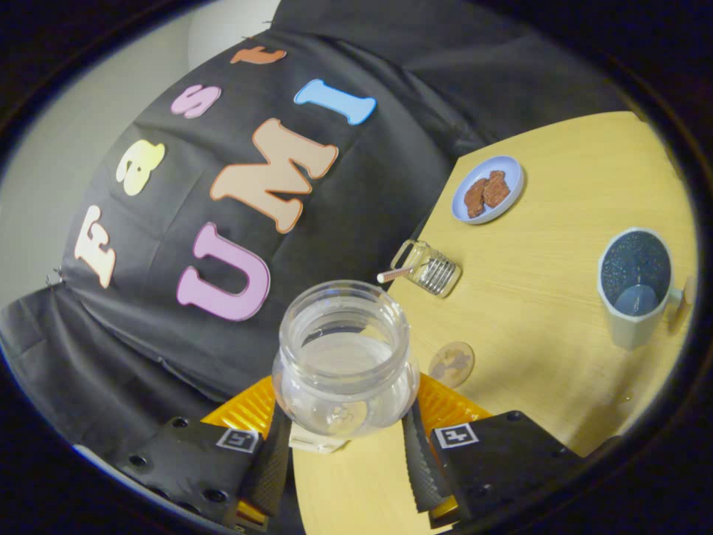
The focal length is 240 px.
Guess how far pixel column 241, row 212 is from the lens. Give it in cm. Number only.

68.0

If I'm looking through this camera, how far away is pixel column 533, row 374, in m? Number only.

0.193

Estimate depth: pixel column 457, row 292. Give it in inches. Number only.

15.7

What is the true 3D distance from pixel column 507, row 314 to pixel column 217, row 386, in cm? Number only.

88.1

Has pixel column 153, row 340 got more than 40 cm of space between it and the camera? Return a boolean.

True

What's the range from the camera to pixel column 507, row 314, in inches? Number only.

11.1

